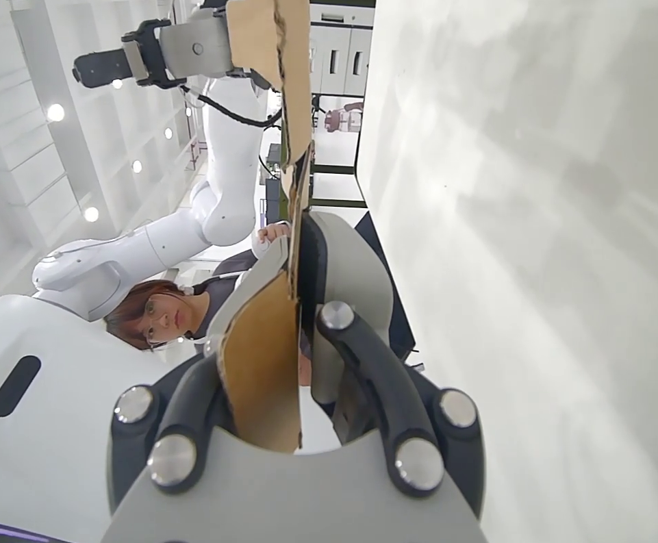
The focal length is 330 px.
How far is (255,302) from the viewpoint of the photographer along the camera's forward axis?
90 mm

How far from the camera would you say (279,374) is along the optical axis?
95mm

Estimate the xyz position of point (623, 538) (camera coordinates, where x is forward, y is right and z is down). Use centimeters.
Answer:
(13.7, 12.4, 11.4)

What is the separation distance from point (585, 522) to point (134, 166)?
19.631 ft

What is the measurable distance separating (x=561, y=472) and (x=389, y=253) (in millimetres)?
341

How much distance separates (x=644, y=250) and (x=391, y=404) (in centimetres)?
13.0

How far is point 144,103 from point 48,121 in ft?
5.085

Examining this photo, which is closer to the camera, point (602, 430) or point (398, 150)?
point (602, 430)

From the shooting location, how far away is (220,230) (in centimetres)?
53.0

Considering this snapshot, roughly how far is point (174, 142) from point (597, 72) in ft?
22.132

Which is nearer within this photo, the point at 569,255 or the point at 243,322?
the point at 243,322

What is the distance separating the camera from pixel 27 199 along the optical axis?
347.4cm

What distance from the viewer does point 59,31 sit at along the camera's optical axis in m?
3.163

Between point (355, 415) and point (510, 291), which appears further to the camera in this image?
point (510, 291)

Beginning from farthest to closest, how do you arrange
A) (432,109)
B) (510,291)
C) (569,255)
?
(432,109) > (510,291) > (569,255)

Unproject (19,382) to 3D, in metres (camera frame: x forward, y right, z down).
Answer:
(0.331, -0.334, 0.123)

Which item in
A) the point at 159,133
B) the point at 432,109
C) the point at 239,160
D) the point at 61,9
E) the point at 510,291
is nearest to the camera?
the point at 510,291

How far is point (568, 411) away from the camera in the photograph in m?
0.170

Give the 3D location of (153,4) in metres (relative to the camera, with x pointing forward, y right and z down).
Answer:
(4.373, -2.796, -4.214)

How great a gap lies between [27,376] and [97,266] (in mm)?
211

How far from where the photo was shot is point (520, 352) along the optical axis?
20.9 centimetres

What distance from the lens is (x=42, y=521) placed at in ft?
1.019

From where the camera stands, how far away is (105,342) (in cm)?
42.4
